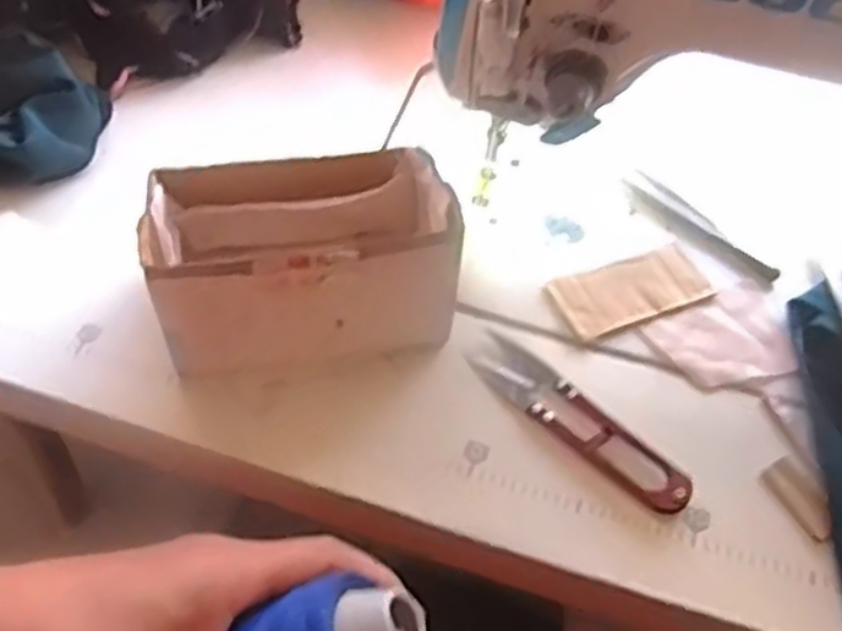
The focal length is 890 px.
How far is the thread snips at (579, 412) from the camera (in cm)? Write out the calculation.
Opposite edges: (474, 343), (689, 503)
Physical span ≈ 12.4 cm
Span in pixels = √((689 − 474)² + (503 − 343)²) = 268 px
Depth = focal length × physical span ÷ span in pixels = 890 × 12.4 ÷ 268 = 41.2 cm
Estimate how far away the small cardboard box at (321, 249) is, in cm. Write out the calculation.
Opposite edges: (139, 263), (464, 233)
Physical span ≈ 15.3 cm
Span in pixels = √((464 − 139)² + (263 − 233)²) = 326 px
Depth = focal length × physical span ÷ span in pixels = 890 × 15.3 ÷ 326 = 41.8 cm
